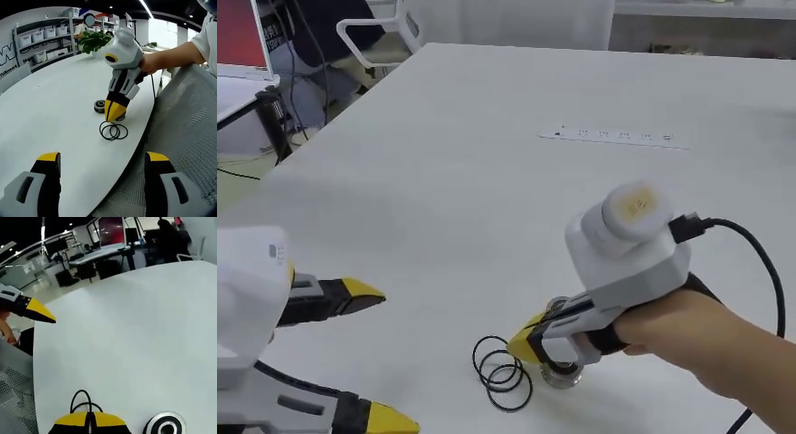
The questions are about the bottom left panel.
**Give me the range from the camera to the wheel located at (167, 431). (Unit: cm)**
The wheel located at (167, 431) sits about 8.3 centimeters away.

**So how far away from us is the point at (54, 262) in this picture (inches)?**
It's 122.7 inches away.

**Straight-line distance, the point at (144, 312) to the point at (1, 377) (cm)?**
I get 29.9 centimeters.

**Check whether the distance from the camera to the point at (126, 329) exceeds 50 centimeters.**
No

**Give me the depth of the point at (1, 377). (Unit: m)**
The camera is 0.148 meters from the point at (1, 377).

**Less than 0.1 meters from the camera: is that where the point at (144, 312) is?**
No

